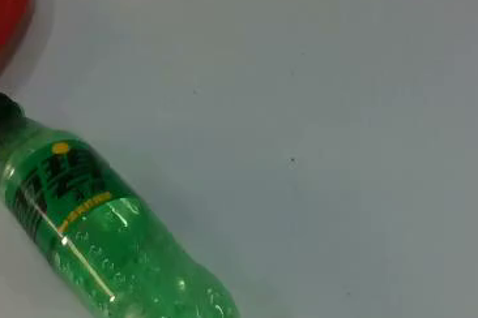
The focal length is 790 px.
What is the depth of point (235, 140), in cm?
54.5
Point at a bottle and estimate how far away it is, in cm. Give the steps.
Position in the image: (167, 314)
Opposite edges: (56, 272), (137, 196)
Size in pixels = sqrt((137 - 56)^2 + (272 - 196)^2) = 111 px
Physical size: about 6.2 cm
Depth = focal length * physical size / size in pixels = 790 * 6.2 / 111 = 44.1 cm
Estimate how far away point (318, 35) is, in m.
0.614
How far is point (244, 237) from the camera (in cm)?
49.1
